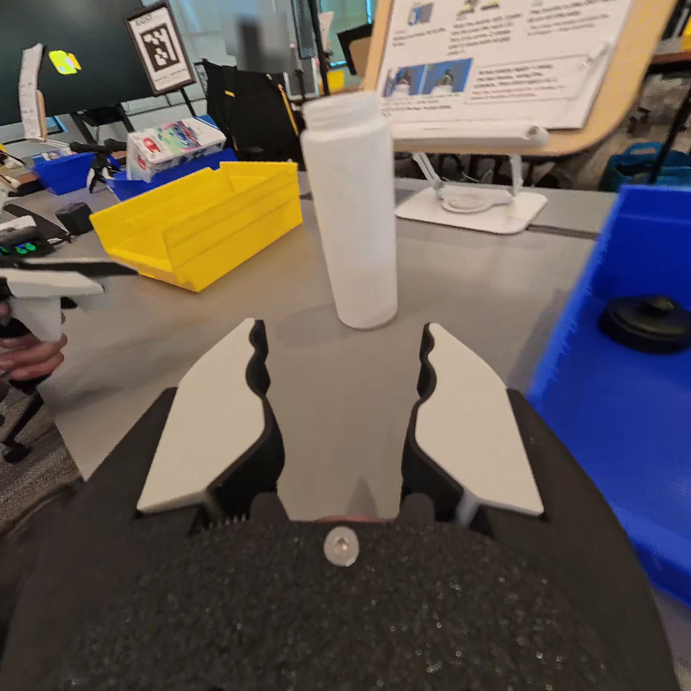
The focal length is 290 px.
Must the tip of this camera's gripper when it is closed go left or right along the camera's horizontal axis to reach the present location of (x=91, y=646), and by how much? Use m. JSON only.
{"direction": "left", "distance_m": 0.034}

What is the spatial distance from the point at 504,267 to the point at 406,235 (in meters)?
0.170

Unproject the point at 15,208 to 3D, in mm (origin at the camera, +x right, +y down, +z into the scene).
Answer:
(-1327, -549, 1166)

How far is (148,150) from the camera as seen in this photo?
0.652 meters

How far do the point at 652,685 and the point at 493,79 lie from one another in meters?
0.511

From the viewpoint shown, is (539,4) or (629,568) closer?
(629,568)

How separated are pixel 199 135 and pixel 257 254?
0.475 meters

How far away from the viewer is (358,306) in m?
0.312

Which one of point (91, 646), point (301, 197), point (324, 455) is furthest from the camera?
point (301, 197)

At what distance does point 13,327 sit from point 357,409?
0.309 meters

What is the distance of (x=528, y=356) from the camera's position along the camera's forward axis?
27.3 cm

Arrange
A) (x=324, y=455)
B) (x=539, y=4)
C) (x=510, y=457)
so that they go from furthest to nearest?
(x=539, y=4)
(x=324, y=455)
(x=510, y=457)

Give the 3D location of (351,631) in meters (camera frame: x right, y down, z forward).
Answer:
(0.001, 0.040, 0.041)

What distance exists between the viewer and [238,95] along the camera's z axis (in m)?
1.664

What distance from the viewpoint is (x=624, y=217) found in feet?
0.904

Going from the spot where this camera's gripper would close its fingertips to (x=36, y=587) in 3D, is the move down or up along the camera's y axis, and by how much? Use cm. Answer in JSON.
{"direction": "down", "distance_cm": 5.0}

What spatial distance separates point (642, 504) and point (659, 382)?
112 mm

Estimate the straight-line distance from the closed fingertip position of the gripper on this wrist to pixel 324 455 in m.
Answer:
0.135

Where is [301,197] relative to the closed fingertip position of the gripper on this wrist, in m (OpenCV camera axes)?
(-0.105, -0.345, 0.554)

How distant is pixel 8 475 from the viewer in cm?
106.6

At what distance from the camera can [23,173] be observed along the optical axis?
1.319 meters

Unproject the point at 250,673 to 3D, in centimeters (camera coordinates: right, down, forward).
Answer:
(-1.2, 4.2, 3.7)

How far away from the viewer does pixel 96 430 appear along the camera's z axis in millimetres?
285

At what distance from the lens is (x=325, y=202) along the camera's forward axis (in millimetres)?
247

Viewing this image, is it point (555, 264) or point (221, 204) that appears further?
point (221, 204)

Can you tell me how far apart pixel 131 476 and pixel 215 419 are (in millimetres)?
20

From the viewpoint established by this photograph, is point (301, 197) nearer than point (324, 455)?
No
